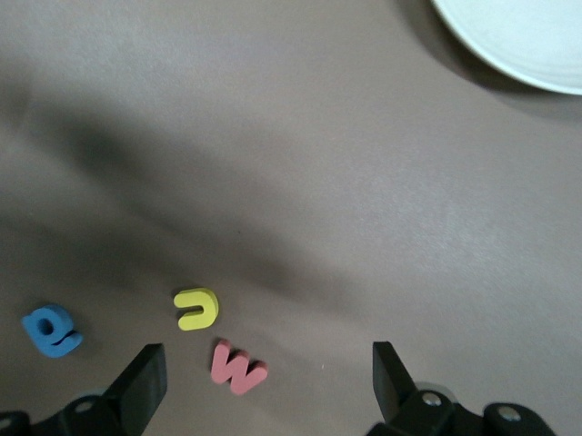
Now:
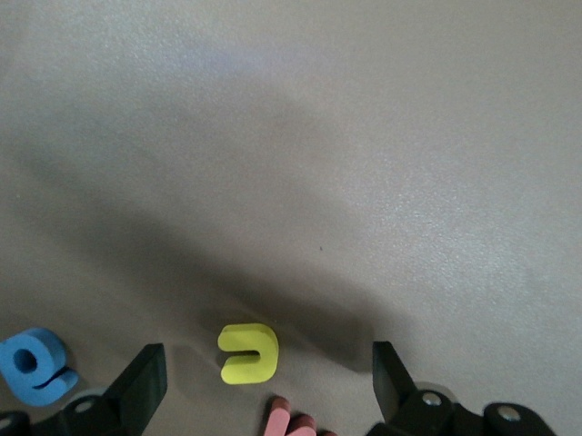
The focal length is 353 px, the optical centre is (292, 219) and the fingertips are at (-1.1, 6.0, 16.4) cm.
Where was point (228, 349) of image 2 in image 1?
[181, 305]
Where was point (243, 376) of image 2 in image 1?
[193, 324]
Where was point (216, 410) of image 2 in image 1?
[175, 349]
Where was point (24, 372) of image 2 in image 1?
[44, 334]
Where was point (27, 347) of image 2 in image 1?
[46, 317]
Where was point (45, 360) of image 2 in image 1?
[58, 325]
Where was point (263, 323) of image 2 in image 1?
[207, 287]
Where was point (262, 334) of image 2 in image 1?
[205, 295]
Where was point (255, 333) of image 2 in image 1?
[200, 294]
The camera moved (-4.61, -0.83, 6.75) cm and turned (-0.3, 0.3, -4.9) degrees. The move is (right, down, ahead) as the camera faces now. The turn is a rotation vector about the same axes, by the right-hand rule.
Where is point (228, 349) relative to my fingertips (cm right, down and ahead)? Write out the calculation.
Match in image 1: (181, 305)
Lens distortion: small
Without the rotation = (181, 305) rotated by (0.3, -0.3, 4.9) degrees = (172, 293)
Parallax in x = 172 - 228 = -56 px
Pixels from centre = 172 - 292 = -120 px
Depth = (focal length * move right - pixels from centre * move ahead) / parallax = (353 * (-4.61) - (-120) * 6.75) / (-56) = (-1627.33 - (-810)) / (-56) = -817.33 / (-56) = 14.6 cm
Right of the camera = (x - centre x) * depth / focal length = (228 - 292) * 14.6 / 353 = -2.6 cm
Down from the camera = (y - centre y) * depth / focal length = (349 - 219) * 14.6 / 353 = 5.4 cm
Offset = (right, down, depth) - fingertips = (-2.6, 5.4, 14.6) - (-1.1, 6.0, 16.4) = (-1.5, -0.6, -1.8) cm
Between the fingers? yes
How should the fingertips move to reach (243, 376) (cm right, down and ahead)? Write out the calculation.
Match in image 1: (193, 324)
Lens distortion: small
Without the rotation = (193, 324) rotated by (0.3, -0.3, 4.9) degrees = (183, 313)
Parallax in y = 313 - 376 = -63 px
Pixels from centre = 313 - 219 = 94 px
Depth = (focal length * move down - pixels from centre * move ahead) / parallax = (353 * (-0.83) - 94 * 6.75) / (-63) = (-292.99 - 634.5) / (-63) = -927.49 / (-63) = 14.7 cm
Right of the camera = (x - centre x) * depth / focal length = (243 - 292) * 14.7 / 353 = -2.0 cm
Down from the camera = (y - centre y) * depth / focal length = (376 - 219) * 14.7 / 353 = 6.5 cm
Offset = (right, down, depth) - fingertips = (-2.0, 6.5, 14.7) - (-1.1, 6.0, 16.4) = (-0.9, 0.5, -1.7) cm
Between the fingers? yes
